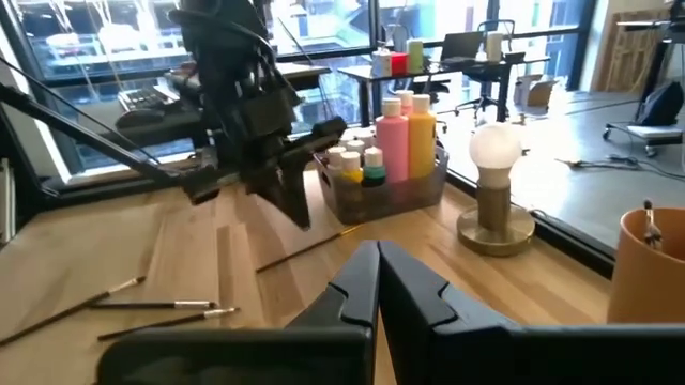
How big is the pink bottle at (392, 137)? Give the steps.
Real size ≈ 12.5 cm
Edge pixels: (392, 98), (392, 182)
Size in the image = 182 - 98 = 84 px
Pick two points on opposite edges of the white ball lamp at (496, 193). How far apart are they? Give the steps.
Real size ≈ 16.1 cm
Edge pixels: (496, 123), (496, 256)
Size in the image = 256 - 123 = 133 px
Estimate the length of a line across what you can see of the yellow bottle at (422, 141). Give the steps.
Real size ≈ 12.5 cm
Edge pixels: (421, 94), (423, 175)
Size in the image = √((423 - 421)² + (175 - 94)²) = 81 px
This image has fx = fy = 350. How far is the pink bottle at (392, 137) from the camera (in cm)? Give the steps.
Distance from the camera = focal length · real size / size in the image = 350 · 12.5 / 84 = 52.1 cm
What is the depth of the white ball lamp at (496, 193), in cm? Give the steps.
Distance from the camera = focal length · real size / size in the image = 350 · 16.1 / 133 = 42.4 cm
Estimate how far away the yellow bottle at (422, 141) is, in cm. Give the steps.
Distance from the camera = focal length · real size / size in the image = 350 · 12.5 / 81 = 54.0 cm
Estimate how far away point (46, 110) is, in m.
0.593
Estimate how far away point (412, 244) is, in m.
0.467
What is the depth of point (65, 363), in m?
0.328
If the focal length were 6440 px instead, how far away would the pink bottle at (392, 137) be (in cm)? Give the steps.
Distance from the camera = focal length · real size / size in the image = 6440 · 12.5 / 84 = 958.3 cm
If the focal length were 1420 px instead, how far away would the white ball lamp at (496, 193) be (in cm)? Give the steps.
Distance from the camera = focal length · real size / size in the image = 1420 · 16.1 / 133 = 171.9 cm
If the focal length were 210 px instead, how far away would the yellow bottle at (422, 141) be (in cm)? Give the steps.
Distance from the camera = focal length · real size / size in the image = 210 · 12.5 / 81 = 32.4 cm
